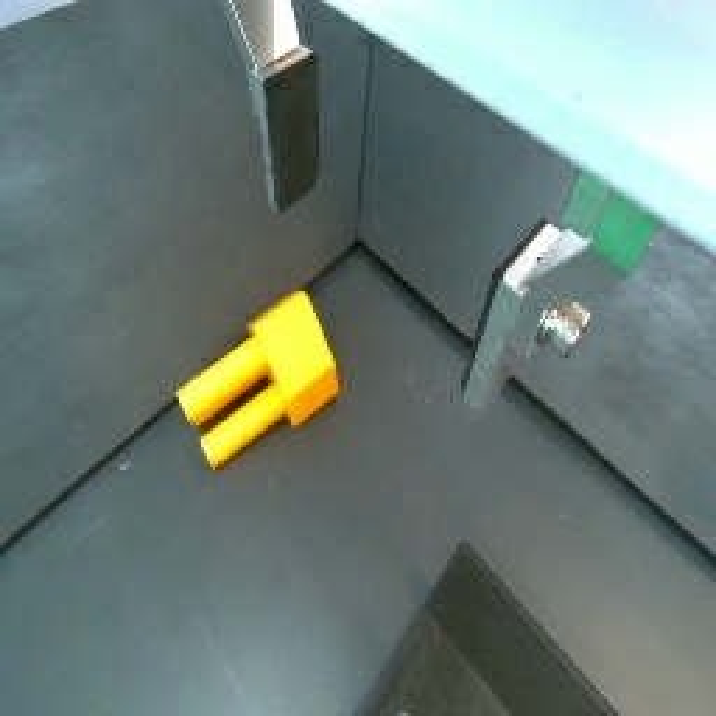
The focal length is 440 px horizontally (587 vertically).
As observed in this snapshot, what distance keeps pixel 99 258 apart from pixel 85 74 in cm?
9.3

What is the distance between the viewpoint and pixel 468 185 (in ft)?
1.186

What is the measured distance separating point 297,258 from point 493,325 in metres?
0.278

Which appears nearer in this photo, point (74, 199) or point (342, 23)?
point (74, 199)

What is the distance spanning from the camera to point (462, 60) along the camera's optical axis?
0.229 ft

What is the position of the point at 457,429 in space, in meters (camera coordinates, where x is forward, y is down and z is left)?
(0.330, 0.039, -0.081)

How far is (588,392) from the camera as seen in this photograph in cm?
31.4

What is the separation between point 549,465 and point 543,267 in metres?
0.241

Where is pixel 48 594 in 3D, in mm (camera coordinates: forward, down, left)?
(272, 110, 189)

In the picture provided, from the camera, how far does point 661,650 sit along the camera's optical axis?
0.260 metres

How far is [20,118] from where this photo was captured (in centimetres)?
27.7

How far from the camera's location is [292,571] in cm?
28.0

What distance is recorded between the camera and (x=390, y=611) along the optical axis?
269 millimetres

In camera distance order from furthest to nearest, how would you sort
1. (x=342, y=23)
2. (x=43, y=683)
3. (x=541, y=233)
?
(x=342, y=23) → (x=43, y=683) → (x=541, y=233)

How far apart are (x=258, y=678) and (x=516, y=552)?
171mm

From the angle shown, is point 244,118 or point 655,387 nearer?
point 655,387

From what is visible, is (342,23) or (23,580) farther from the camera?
(342,23)

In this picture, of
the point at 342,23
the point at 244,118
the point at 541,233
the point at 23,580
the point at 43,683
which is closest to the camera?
the point at 541,233

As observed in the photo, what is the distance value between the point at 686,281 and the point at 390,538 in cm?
23.5

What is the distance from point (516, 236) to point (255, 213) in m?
0.209

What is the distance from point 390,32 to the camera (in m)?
0.071

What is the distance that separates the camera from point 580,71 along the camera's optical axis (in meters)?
0.061

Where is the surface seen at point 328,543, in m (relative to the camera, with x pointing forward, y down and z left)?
(0.289, 0.091, 0.014)
